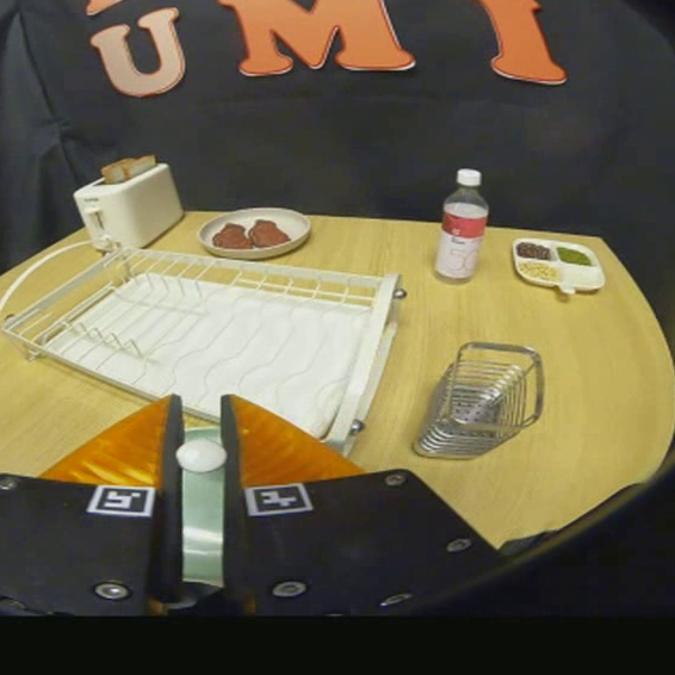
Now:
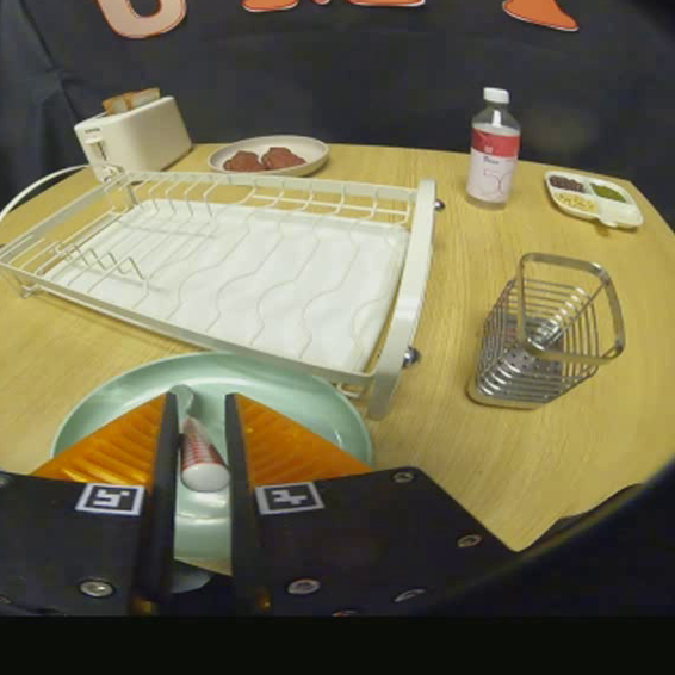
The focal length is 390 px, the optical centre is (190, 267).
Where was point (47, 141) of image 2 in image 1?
[43, 195]
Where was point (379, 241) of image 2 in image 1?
[348, 323]
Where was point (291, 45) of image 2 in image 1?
[283, 112]
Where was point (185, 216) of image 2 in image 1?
[177, 293]
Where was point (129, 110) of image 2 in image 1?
[126, 180]
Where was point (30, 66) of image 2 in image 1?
[31, 119]
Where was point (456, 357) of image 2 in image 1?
[406, 419]
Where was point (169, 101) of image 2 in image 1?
[164, 170]
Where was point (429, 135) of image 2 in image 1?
[407, 206]
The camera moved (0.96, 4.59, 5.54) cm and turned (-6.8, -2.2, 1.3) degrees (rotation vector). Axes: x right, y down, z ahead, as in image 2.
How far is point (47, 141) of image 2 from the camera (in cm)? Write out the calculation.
Same point in image 1: (43, 195)
Lens distortion: too large to triangulate
Depth: about 102.3 cm
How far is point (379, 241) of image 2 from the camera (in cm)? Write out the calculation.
Same point in image 1: (348, 323)
Lens distortion: too large to triangulate
Depth: about 36.3 cm
